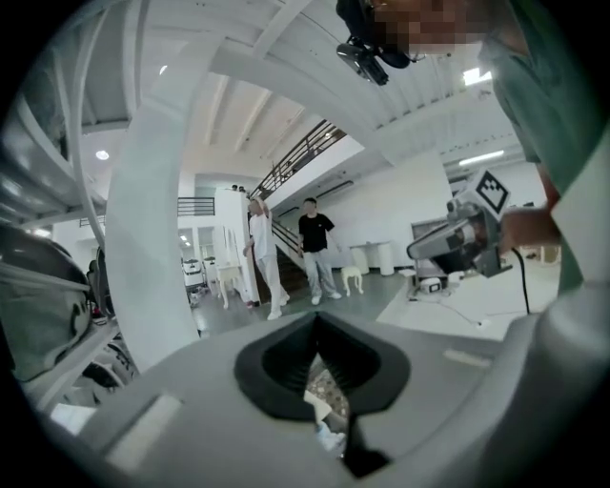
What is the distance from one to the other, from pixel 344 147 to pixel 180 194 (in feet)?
17.388

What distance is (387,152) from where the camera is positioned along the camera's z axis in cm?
214.5

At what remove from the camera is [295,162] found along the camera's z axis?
140.32 inches

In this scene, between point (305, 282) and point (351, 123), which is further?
point (305, 282)

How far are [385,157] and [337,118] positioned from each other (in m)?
1.404

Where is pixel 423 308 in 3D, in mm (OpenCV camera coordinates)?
(1647, 909, 1642)

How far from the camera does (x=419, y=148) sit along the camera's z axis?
2.069 meters

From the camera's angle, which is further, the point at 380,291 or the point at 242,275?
the point at 242,275

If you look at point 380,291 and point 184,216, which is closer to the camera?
point 380,291

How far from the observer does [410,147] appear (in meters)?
2.044

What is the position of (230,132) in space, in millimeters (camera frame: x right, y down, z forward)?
(-2739, -3933, 3938)

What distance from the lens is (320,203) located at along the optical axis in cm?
410.3

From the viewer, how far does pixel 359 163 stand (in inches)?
103.07

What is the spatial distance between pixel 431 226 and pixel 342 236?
6.863 feet

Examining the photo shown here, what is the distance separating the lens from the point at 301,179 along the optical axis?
9.874 feet

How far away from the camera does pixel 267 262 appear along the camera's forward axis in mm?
1870

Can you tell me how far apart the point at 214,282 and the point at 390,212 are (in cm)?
444.5
